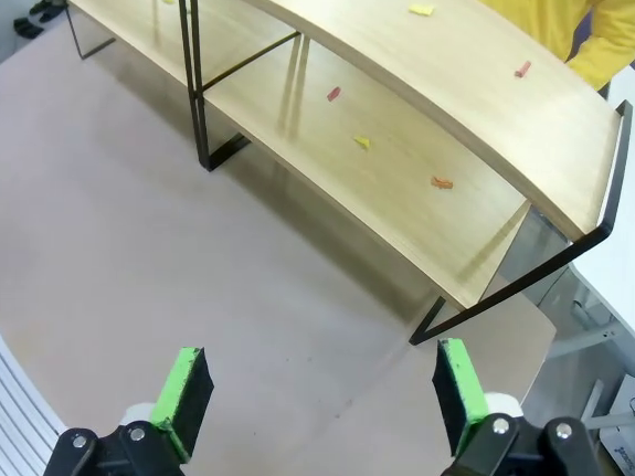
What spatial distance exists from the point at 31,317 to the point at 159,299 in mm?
200

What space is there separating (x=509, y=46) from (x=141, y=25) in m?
0.499

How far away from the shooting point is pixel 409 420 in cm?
48.4

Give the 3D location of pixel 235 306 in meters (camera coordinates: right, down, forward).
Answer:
(-0.108, 0.090, 0.516)

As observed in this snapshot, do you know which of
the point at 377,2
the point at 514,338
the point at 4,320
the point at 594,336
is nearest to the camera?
the point at 377,2

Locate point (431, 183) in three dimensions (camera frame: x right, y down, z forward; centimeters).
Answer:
(13.1, -6.2, 44.5)

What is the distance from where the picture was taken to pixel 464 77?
27.3 cm

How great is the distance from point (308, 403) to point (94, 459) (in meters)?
0.431

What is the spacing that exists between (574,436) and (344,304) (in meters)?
0.468

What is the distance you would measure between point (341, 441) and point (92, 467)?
1.456 feet

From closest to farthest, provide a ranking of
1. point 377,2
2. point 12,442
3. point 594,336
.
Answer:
point 377,2 → point 12,442 → point 594,336

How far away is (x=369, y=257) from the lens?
57.4 cm

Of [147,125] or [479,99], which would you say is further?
[147,125]

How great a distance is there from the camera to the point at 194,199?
57.1 centimetres

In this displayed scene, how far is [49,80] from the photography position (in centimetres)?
63.2

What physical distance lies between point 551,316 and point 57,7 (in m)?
3.267

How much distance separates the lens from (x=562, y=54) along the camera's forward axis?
1.931ft

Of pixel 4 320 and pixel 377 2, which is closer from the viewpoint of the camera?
pixel 377 2

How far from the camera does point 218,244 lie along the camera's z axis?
548 mm

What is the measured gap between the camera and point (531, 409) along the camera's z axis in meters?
1.313

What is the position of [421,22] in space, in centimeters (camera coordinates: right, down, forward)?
(8.8, -18.1, 29.6)

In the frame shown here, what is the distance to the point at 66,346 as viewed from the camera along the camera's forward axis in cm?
45.2

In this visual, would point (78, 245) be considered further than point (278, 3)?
Yes
